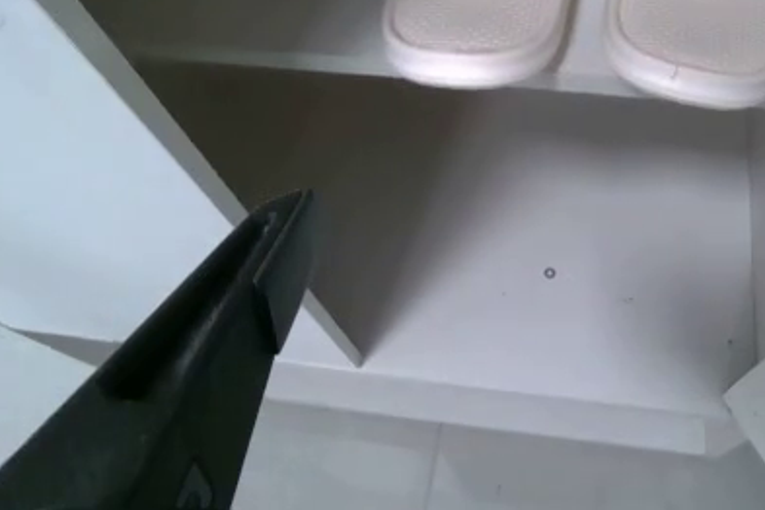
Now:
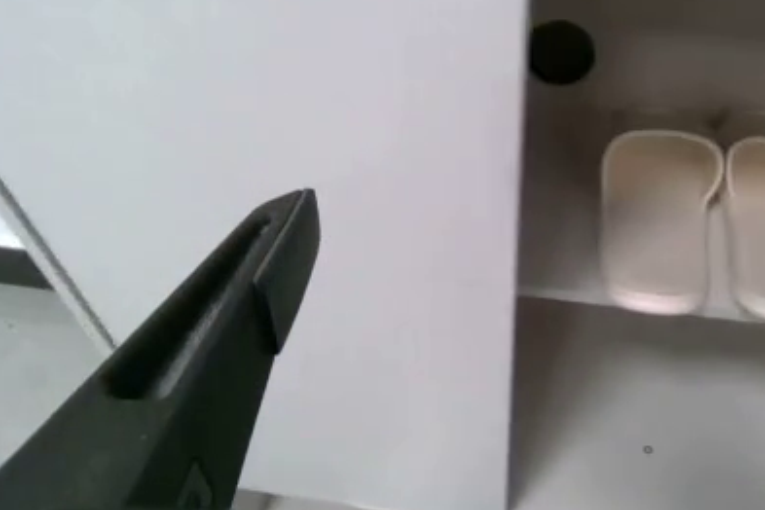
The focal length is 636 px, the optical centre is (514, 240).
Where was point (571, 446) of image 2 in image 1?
[450, 273]
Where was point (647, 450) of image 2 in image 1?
[548, 273]
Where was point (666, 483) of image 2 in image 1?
[566, 317]
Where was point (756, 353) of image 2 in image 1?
[707, 145]
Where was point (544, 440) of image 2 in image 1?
[417, 266]
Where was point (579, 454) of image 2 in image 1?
[459, 282]
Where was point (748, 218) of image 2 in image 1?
out of view
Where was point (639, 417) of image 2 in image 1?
[542, 233]
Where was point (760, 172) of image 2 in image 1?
out of view
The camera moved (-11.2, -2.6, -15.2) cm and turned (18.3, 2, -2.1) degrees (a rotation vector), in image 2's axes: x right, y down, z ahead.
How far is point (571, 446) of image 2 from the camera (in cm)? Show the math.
In image 1: (450, 273)
Lens distortion: small
Corrected for the turn = (450, 273) rotated by (-18.3, -2, 2.1) degrees = (417, 485)
Shift in x = 417 - 571 = -154 px
Pixels from centre = 417 - 514 = -97 px
Depth = (focal length * move right - pixels from centre * move ahead) / shift = (636 * (-11.2) - (-97) * (-15.2)) / (-154) = (-7123.2 - 1474.4) / (-154) = -8597.6 / (-154) = 55.8 cm
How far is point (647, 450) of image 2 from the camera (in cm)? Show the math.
In image 1: (548, 273)
Lens distortion: small
Corrected for the turn = (548, 273) rotated by (-18.3, -2, 2.1) degrees = (522, 488)
Shift in x = 522 - 647 = -125 px
Pixels from centre = 522 - 514 = 8 px
Depth = (focal length * move right - pixels from centre * move ahead) / shift = (636 * (-11.2) - 8 * (-15.2)) / (-125) = (-7123.2 - (-121.6)) / (-125) = -7001.6 / (-125) = 56.0 cm
